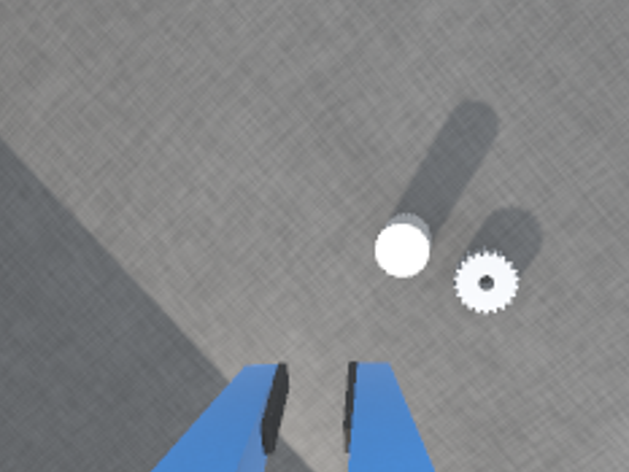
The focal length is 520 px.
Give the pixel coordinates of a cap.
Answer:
(403,246)

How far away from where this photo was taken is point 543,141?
8.56 inches

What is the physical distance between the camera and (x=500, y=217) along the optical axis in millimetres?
229

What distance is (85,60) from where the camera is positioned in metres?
0.26

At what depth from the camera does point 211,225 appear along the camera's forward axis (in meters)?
0.26

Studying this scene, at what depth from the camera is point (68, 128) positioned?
0.895 feet

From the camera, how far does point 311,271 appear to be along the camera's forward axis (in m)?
0.26

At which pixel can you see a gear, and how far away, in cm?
(489, 289), 22.5 cm
